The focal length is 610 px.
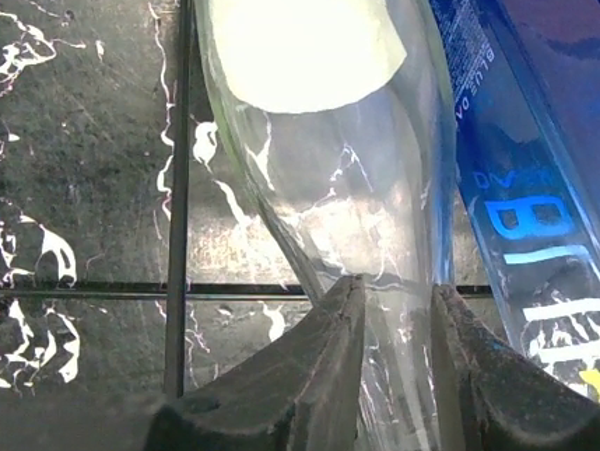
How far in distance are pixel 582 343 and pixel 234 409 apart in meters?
0.119

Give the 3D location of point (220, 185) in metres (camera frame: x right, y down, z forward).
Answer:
(-0.040, -0.021, 0.327)

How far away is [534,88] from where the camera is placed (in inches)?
7.22

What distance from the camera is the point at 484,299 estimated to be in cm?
37.4

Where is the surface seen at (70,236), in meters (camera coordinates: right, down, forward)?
(-0.110, 0.005, 0.318)

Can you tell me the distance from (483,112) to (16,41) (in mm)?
214

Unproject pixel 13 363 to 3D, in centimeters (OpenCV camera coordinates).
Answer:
(-13.8, 6.8, 32.4)

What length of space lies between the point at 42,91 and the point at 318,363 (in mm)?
255

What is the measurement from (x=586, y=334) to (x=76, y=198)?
0.247 meters

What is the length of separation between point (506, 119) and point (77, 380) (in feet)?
0.835

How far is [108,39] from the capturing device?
30.3 centimetres

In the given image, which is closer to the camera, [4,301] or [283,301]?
[4,301]

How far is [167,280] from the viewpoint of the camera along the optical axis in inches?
13.06

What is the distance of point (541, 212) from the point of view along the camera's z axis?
0.177 m

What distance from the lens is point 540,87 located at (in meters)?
0.182

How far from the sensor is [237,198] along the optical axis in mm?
331

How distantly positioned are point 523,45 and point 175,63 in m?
0.180

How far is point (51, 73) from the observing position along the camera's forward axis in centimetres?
30.1

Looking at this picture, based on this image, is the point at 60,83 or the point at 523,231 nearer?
the point at 523,231

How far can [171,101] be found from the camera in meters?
0.314

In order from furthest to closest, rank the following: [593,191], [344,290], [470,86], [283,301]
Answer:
[283,301] → [470,86] → [593,191] → [344,290]

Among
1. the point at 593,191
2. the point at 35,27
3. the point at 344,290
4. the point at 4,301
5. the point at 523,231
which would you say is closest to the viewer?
the point at 344,290

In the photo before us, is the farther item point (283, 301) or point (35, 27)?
point (283, 301)
